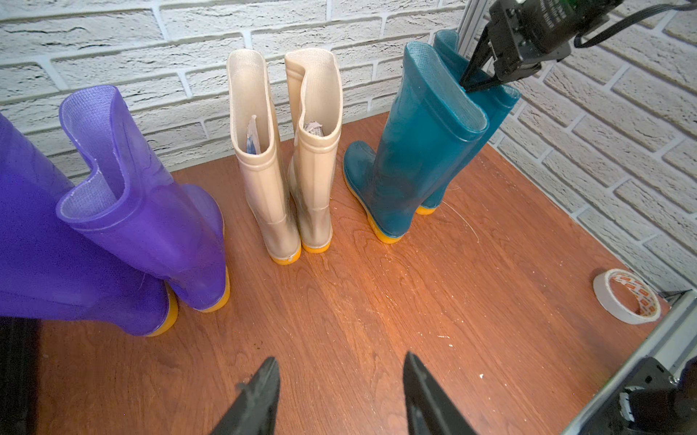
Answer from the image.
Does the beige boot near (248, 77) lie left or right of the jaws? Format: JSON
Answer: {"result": "left"}
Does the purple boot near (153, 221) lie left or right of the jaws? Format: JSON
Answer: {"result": "left"}
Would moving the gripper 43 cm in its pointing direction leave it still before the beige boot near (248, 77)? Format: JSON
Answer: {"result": false}
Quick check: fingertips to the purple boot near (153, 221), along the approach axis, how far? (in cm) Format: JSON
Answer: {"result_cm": 11.8}
